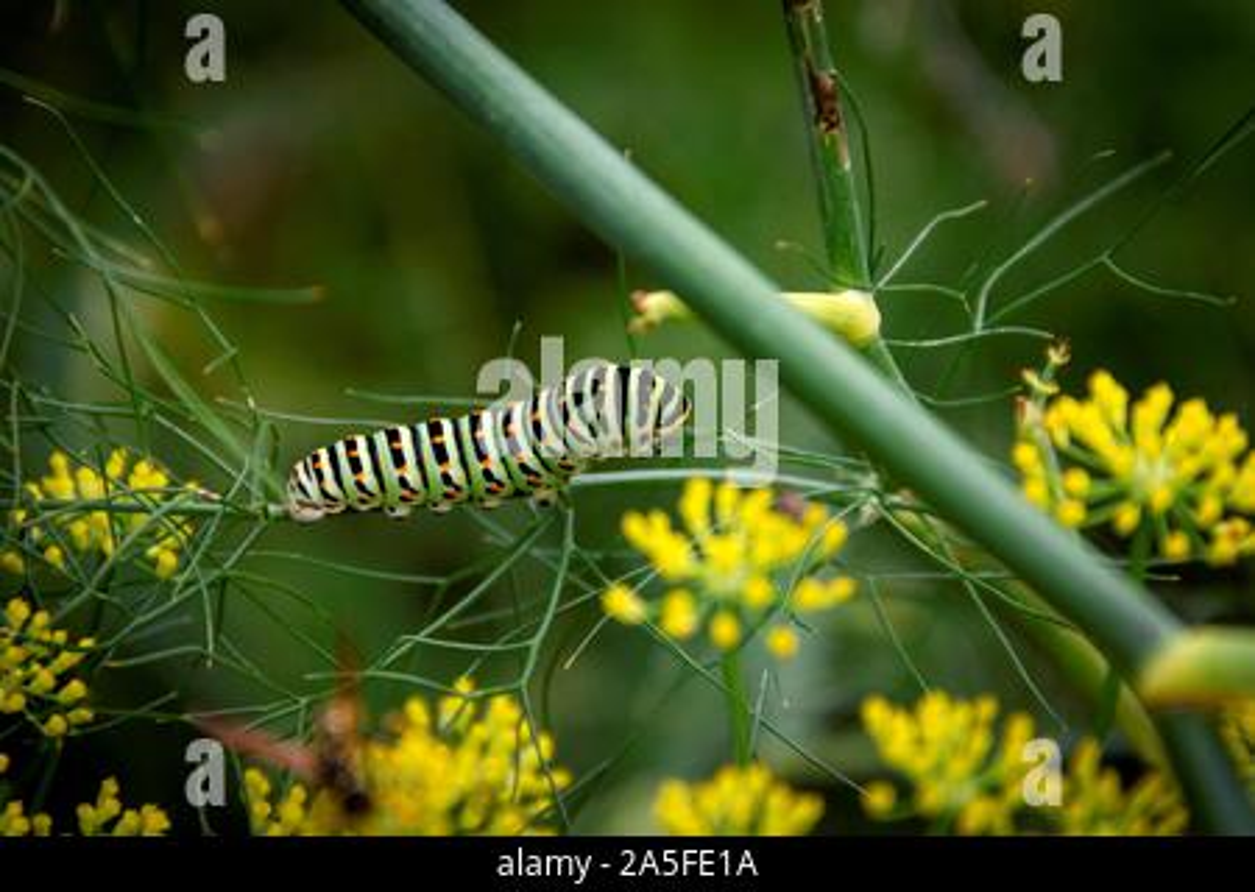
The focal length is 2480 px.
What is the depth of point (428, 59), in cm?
20.8
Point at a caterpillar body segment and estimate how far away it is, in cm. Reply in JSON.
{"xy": [492, 447], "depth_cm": 24.7}
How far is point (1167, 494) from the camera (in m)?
0.223
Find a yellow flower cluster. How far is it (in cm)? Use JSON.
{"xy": [430, 779], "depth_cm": 24.2}
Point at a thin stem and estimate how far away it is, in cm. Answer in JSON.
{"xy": [737, 706], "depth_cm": 24.1}
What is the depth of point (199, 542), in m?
0.268
